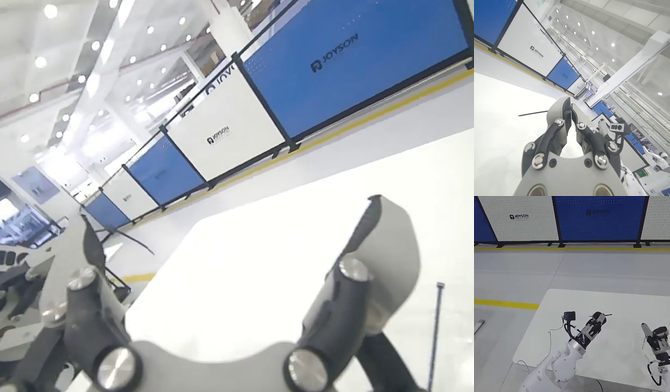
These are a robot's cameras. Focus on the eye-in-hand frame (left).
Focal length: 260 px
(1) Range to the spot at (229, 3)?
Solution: roughly 575.5 cm
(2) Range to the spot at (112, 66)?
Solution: roughly 538.3 cm
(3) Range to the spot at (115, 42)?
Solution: roughly 508.1 cm
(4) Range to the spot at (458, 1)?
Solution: roughly 164.5 cm
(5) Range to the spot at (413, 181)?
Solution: roughly 38.6 cm
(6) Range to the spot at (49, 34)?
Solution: roughly 444.8 cm
